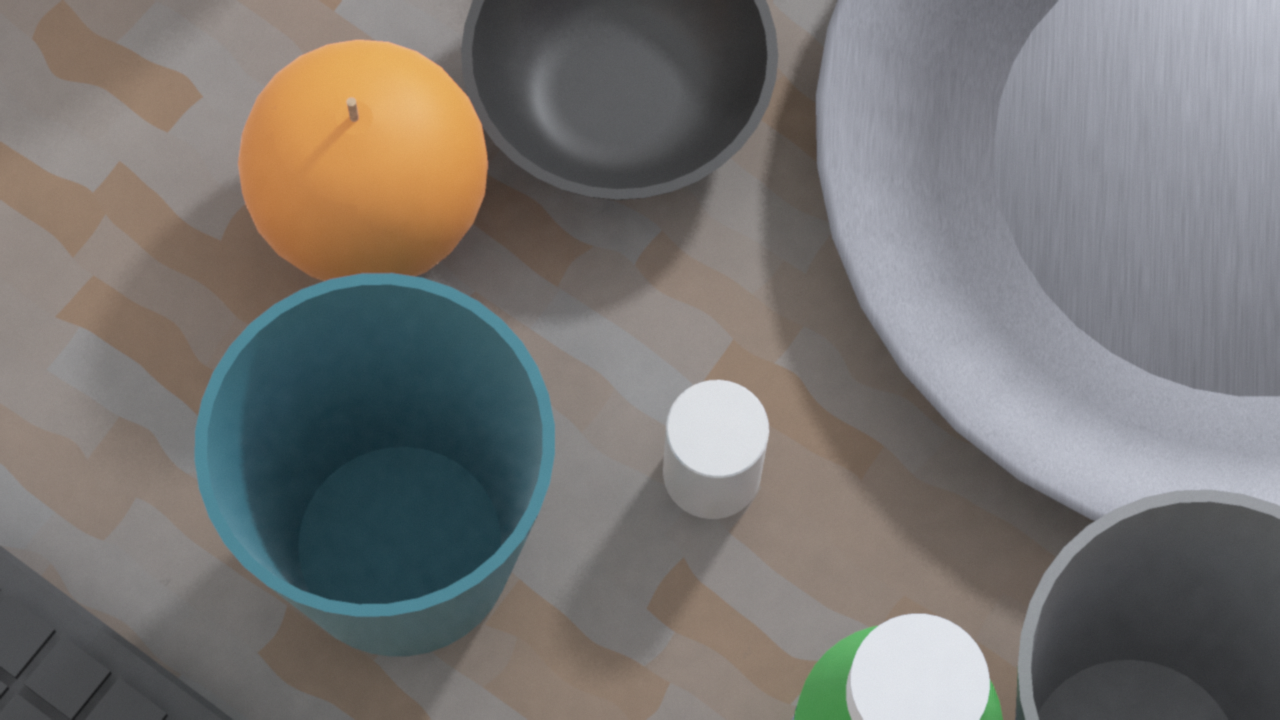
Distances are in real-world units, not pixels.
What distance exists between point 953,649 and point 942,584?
15.8cm

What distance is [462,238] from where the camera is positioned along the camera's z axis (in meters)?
0.81

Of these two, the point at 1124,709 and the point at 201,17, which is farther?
the point at 201,17

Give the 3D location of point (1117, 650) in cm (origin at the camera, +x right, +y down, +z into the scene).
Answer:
(12.7, 7.7, 76.5)

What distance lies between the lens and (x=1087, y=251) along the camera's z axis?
0.81m

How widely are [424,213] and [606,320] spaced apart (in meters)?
0.07

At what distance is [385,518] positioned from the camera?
0.78 meters

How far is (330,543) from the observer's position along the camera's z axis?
78.0 cm

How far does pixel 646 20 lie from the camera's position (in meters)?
0.83

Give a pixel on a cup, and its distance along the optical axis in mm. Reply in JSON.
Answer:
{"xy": [378, 457], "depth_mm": 788}

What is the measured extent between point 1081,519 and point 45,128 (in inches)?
12.32

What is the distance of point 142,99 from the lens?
2.713 feet

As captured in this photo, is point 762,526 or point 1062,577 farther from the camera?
point 762,526

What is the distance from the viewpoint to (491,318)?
27.75 inches

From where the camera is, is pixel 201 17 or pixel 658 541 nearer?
pixel 658 541

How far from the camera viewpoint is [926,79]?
820 millimetres

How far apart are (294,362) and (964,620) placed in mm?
196

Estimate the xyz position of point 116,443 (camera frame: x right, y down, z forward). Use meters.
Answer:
(-0.144, 0.023, 0.793)
